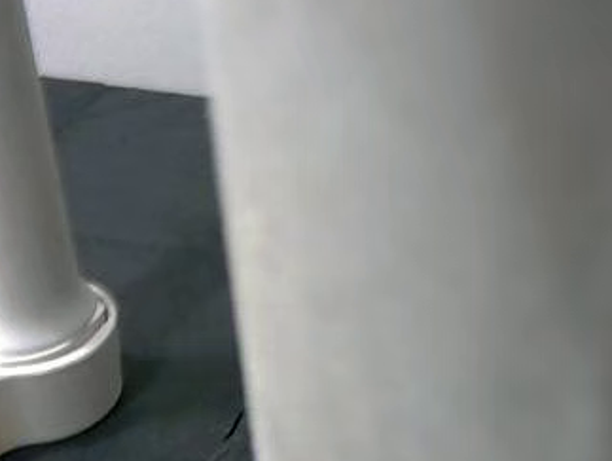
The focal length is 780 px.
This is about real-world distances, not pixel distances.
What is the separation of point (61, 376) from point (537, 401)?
0.247m

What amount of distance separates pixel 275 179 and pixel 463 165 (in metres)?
0.015

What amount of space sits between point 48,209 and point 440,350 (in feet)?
0.770

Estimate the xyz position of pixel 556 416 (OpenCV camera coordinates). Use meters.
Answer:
(0.017, 0.013, 0.051)

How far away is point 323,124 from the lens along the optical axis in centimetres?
5.5

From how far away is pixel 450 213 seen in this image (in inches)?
2.00

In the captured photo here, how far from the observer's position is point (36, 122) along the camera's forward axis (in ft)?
0.852

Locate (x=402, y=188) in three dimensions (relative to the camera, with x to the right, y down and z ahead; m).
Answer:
(0.007, -0.003, 0.052)

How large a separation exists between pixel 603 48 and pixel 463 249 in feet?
0.050

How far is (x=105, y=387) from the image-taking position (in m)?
0.289

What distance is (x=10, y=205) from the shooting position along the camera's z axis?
259mm

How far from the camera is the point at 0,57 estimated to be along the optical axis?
24.5cm

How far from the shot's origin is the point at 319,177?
0.056 meters

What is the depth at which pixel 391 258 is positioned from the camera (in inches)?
2.11

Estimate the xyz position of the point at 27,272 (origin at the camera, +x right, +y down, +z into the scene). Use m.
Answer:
(-0.090, 0.014, 0.269)

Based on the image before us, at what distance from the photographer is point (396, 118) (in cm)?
5.1
